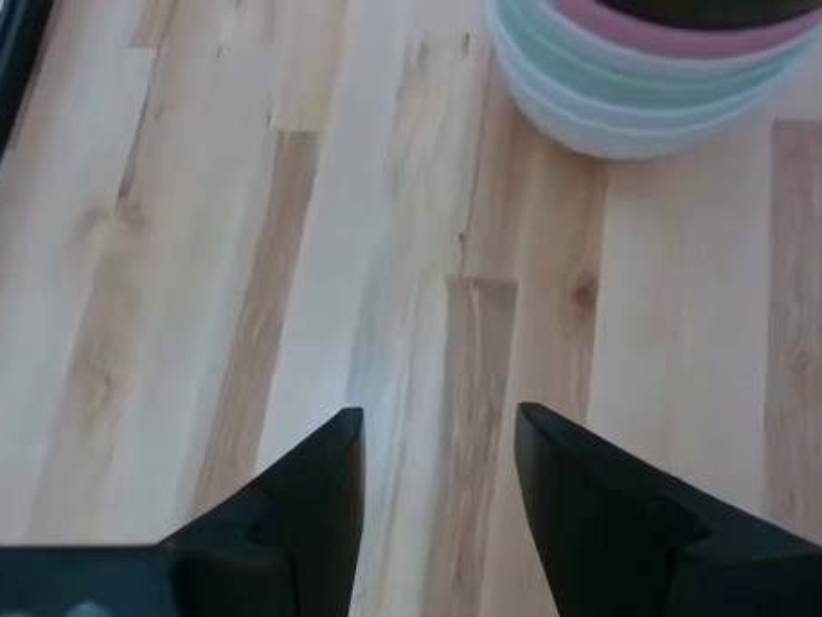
Left/right offset of the bowl located at 655,38 with respect to the end effector in centimeters? 8.9 right
How far away does the bowl located at 655,38 sit from the point where this was shot in centimeters? Digits only. 21.1
State the up/down offset of the bowl located at 655,38 from the gripper's pointing line in the end effector's frame. (Unit: centimeters) 8.3 up
